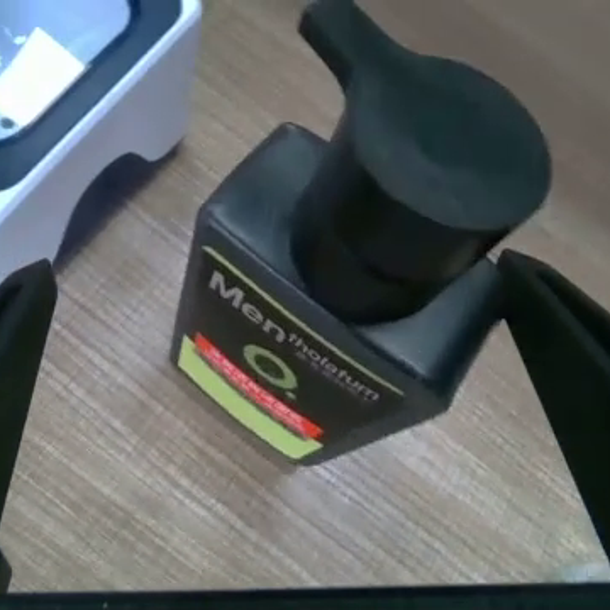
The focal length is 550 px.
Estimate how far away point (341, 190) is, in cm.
9.1
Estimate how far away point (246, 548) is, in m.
0.19
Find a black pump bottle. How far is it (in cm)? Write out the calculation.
Location: (339, 314)
Endpoints: (225, 180), (495, 323)
Size in the image = √((495 − 225)² + (323 − 180)²) = 306 px
Real size ≈ 6.6 cm
Depth = focal length × real size ÷ size in the image = 550 × 6.6 ÷ 306 = 11.9 cm
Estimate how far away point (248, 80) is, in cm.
26.0
